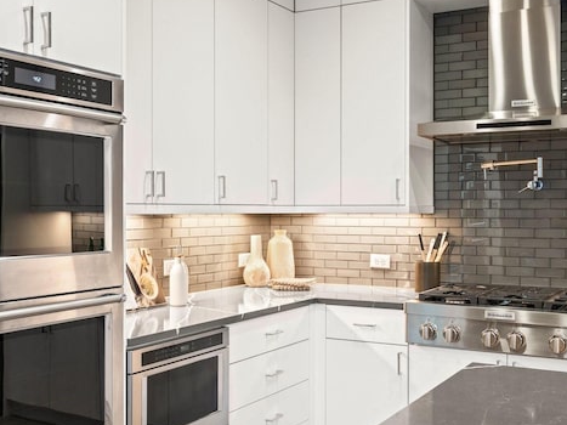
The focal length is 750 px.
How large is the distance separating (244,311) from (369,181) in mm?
1182

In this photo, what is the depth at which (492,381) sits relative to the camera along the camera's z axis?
210 centimetres

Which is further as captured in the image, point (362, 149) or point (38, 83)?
point (362, 149)

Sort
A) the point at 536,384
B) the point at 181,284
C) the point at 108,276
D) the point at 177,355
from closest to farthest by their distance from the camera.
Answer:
the point at 536,384 → the point at 108,276 → the point at 177,355 → the point at 181,284

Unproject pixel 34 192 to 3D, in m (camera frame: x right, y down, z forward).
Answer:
(-0.75, -0.06, 2.26)

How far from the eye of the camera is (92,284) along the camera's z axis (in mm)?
2469

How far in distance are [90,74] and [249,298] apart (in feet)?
5.90

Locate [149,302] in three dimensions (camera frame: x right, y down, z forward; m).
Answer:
(-0.64, 0.43, 3.57)

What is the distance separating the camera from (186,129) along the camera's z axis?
11.4 feet

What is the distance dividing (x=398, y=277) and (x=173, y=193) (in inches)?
66.2

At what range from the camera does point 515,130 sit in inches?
147

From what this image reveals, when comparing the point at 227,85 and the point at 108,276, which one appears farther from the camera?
the point at 227,85

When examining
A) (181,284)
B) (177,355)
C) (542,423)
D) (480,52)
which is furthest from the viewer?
(480,52)

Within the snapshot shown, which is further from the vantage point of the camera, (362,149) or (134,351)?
(362,149)

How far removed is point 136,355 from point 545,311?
1903 millimetres

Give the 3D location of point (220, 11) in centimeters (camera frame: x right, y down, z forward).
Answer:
(-32, -101, 375)

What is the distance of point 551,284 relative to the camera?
4073mm

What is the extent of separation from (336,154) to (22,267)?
241 centimetres

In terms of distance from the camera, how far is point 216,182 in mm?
3707

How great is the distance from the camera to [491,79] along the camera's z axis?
12.9 feet

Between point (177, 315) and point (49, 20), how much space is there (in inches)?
59.1

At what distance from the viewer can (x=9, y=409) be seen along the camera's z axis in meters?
2.18

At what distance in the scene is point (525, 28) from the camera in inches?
152
